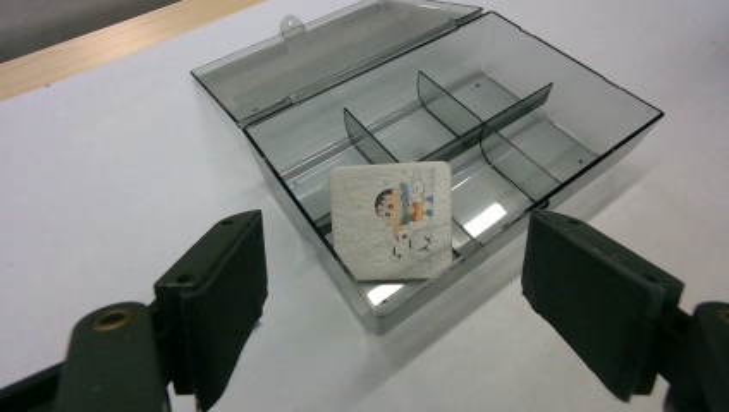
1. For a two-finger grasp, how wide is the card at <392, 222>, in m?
I'd put it at 0.058 meters.
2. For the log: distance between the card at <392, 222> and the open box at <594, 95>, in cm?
About 14.6 centimeters, straight-line.
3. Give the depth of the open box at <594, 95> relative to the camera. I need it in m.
Roughly 0.218 meters from the viewpoint.
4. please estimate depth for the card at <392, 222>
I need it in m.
Around 0.181 meters.
